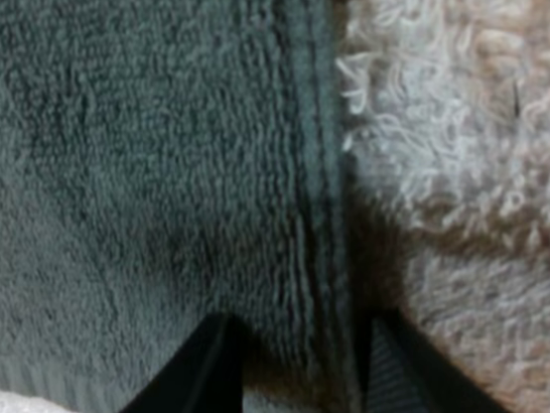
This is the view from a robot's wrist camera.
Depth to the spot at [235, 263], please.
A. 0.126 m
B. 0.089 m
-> A
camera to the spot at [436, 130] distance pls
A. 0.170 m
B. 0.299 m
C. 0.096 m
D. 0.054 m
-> C
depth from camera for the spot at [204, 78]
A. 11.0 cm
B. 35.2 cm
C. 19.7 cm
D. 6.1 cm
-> A
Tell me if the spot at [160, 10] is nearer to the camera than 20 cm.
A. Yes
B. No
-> A
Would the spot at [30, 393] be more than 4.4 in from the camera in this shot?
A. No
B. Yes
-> B
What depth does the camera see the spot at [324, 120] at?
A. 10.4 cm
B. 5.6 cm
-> A
